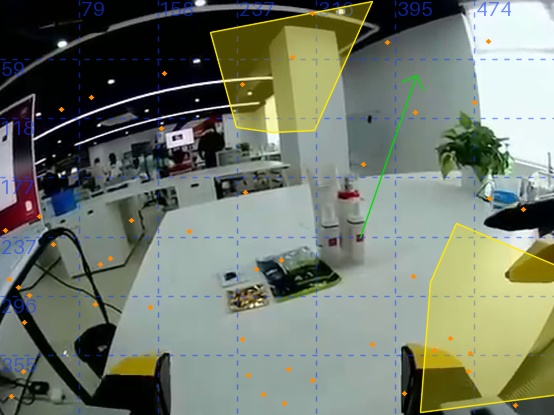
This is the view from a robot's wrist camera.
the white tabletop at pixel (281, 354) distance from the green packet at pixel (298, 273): 0.6 ft
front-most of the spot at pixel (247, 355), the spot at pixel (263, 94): the spot at pixel (247, 355)
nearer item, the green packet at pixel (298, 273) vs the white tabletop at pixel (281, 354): the white tabletop
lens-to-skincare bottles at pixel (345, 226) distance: 1.4 ft
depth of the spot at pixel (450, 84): 6.5 ft
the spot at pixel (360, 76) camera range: 10.6 ft
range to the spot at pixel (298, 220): 2.3 ft
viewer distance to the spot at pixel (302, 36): 8.3 ft
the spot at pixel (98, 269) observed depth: 7.2 ft
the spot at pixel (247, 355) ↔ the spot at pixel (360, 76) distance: 12.8 ft
